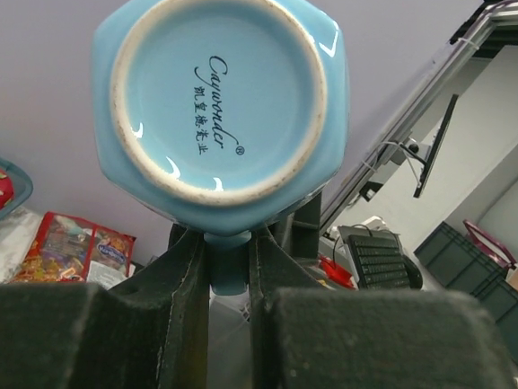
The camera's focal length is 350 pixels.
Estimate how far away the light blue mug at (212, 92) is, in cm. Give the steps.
True span ≈ 7.3 cm
Edge pixels: (107, 18), (331, 177)
Span in pixels = √((331 - 107)² + (177 - 18)²) = 275 px
Distance = focal length × true span / span in pixels = 350 × 7.3 / 275 = 9.3 cm
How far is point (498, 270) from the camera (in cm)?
214.0
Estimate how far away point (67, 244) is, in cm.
71.7
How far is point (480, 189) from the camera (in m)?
2.645
